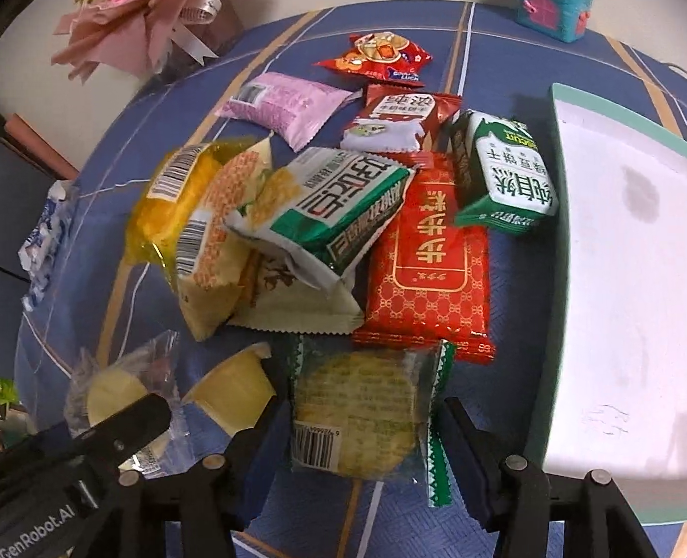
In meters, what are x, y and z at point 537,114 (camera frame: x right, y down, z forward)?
(0.129, -0.120, 0.159)

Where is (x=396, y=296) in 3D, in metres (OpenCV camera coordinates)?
(0.022, 0.007, 0.126)

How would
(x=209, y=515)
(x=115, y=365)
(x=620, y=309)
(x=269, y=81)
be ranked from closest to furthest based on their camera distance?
(x=209, y=515) → (x=620, y=309) → (x=115, y=365) → (x=269, y=81)

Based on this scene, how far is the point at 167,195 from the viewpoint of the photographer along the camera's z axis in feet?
0.517

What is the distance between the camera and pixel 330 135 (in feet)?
0.639

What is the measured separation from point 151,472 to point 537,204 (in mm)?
210

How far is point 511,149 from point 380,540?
7.43 inches

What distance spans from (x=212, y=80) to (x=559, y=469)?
1.607 ft

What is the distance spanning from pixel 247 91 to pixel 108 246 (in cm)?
19.6

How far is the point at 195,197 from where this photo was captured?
167mm

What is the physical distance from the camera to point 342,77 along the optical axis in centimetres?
22.2

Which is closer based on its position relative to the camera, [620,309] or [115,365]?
[620,309]

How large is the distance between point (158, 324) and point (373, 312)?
0.482 feet

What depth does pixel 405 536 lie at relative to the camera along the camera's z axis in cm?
9.5

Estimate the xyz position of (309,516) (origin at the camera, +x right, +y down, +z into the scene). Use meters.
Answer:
(-0.018, 0.107, 0.109)

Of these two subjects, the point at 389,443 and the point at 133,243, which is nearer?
the point at 389,443

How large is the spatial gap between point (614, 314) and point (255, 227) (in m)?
0.166

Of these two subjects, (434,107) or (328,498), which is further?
(434,107)

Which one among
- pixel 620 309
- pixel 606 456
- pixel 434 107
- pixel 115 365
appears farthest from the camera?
pixel 434 107

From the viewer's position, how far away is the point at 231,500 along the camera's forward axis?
0.189ft

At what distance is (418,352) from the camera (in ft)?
0.354

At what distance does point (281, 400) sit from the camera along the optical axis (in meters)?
0.102

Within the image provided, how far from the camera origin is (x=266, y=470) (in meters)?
0.078
